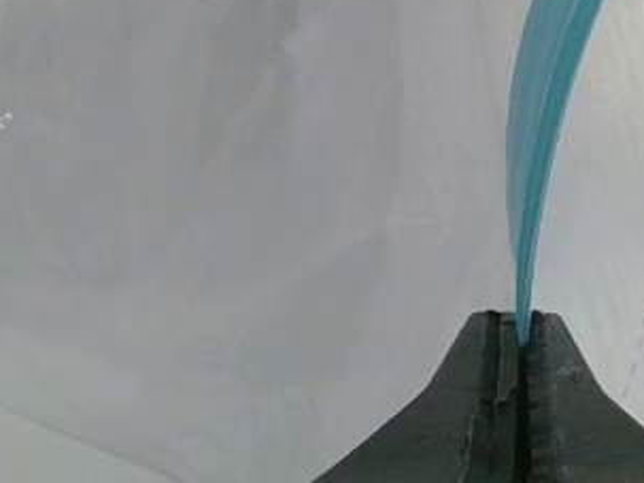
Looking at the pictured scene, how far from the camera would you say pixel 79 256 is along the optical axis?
13.13 inches

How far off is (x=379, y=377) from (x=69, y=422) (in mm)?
108

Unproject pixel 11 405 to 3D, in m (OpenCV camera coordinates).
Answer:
(-0.104, 0.056, 0.348)

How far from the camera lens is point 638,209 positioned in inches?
11.94

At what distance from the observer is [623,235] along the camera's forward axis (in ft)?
1.003

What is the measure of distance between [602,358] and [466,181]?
0.080m

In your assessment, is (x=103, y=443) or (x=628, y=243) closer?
(x=628, y=243)

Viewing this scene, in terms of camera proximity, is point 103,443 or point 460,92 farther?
point 103,443

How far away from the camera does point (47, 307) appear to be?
33.9 cm

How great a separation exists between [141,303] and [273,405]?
57 millimetres

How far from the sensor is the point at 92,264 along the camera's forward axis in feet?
1.094

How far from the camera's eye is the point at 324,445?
337 millimetres

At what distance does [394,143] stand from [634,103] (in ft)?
0.270

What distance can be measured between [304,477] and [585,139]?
156mm

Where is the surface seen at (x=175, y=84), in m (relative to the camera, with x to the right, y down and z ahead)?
(-0.046, -0.052, 0.317)

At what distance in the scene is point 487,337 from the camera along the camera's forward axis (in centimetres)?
12.6

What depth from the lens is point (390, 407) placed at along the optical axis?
331 mm

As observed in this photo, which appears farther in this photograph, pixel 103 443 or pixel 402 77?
pixel 103 443

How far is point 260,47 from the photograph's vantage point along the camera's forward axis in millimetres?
310

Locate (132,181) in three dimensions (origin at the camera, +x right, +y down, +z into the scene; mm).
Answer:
(-61, -20, 326)

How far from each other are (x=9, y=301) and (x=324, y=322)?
10.5 cm
